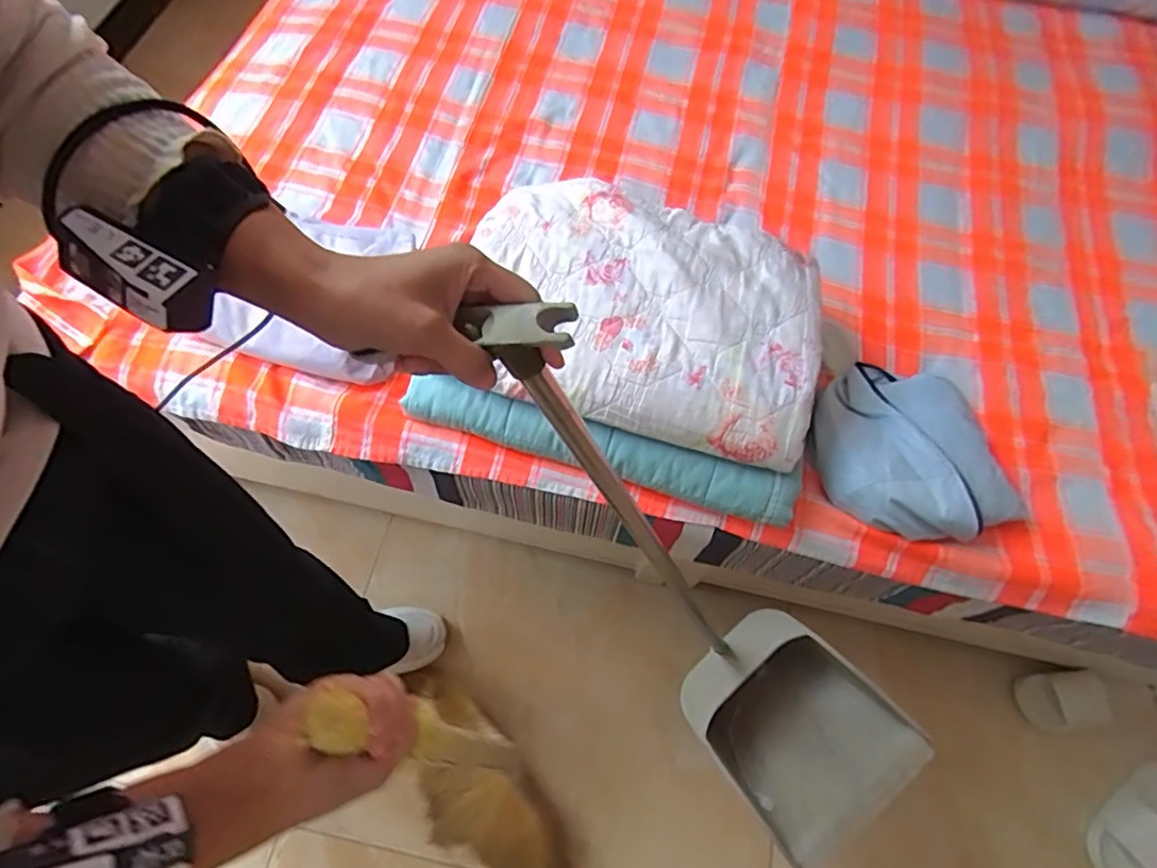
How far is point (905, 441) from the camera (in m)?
0.765
